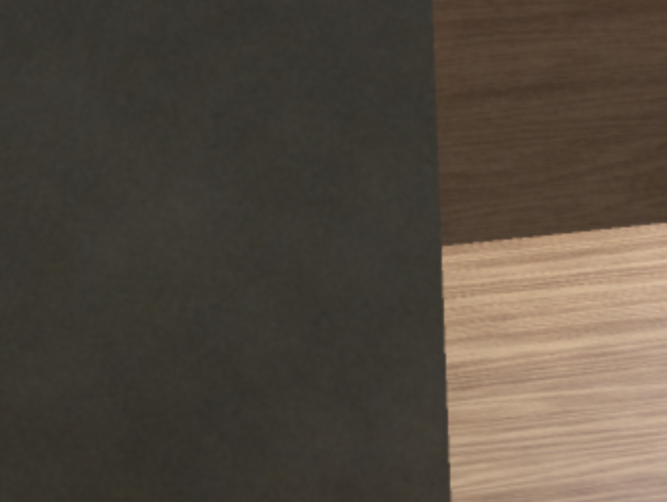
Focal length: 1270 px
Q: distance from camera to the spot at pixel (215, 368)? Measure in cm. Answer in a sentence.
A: In this image, the depth of the spot at pixel (215, 368) is roughly 36.2 cm.
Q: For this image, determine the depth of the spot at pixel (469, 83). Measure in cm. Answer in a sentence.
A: Measured from the camera, the spot at pixel (469, 83) is 95.6 cm away.
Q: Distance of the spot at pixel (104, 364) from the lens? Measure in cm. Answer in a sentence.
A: The camera depth at the spot at pixel (104, 364) is 35.9 cm.
